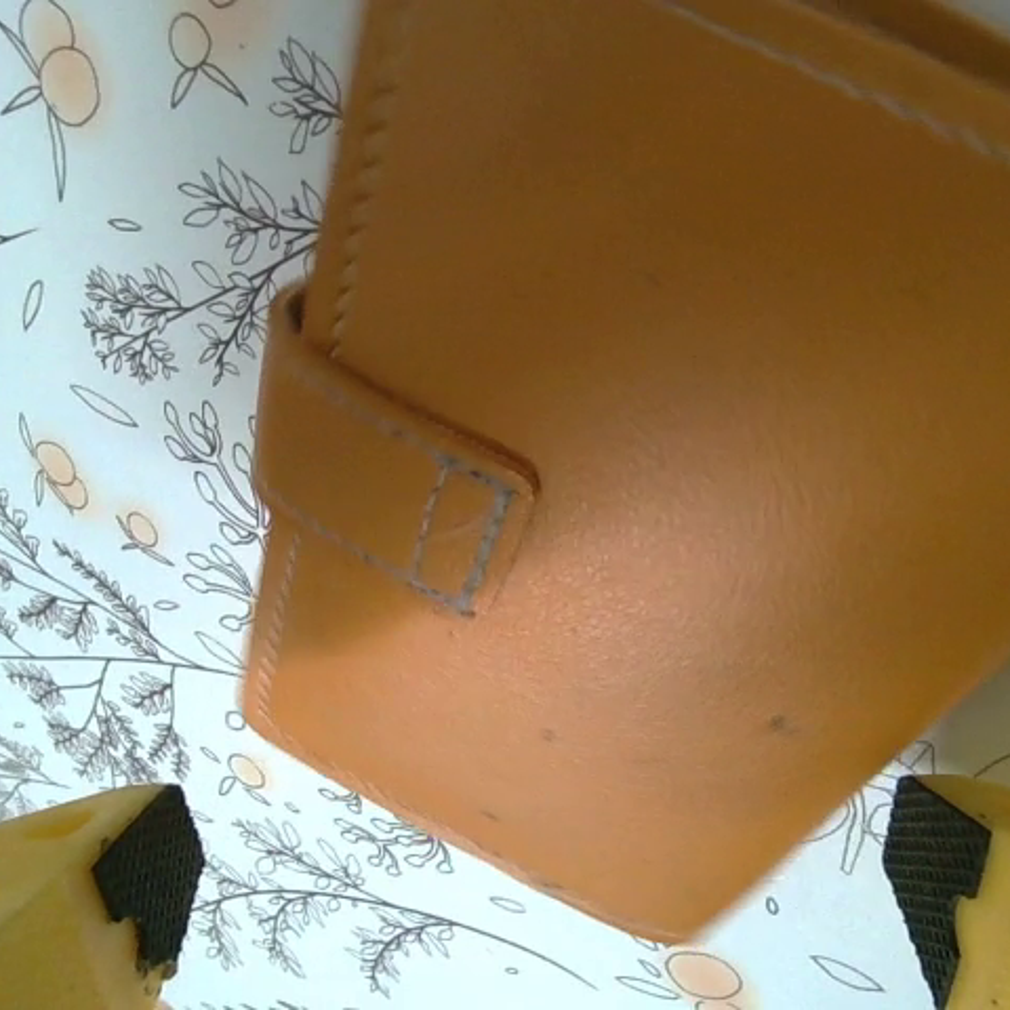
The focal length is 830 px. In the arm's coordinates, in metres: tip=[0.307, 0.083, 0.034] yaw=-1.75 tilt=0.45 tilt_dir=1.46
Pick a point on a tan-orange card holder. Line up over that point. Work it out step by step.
Tan-orange card holder: at (697, 421)
Going straight down, the gripper lands at: (562, 787)
Offset right in the picture ≈ 0.012 m
Offset up in the picture ≈ 0.049 m
Picture right, in the arm's axes = (cos(yaw), sin(yaw)) = (cos(-1.75), sin(-1.75)) = (-0.178, -0.984)
Picture up, in the arm's axes = (-sin(yaw), cos(yaw)) = (0.984, -0.178)
Move = offset right · picture right + offset up · picture up = 0.012 · (-0.178, -0.984) + 0.049 · (0.984, -0.178) = (0.046, -0.021) m
Target = tip + move = (0.307, 0.083) + (0.046, -0.021) = (0.353, 0.062) m
Distance to move = √(0.046² + (-0.021)²) = 0.051 m
Lined up already (within 0.02 m)? 0.051 ≥ 0.02, so no
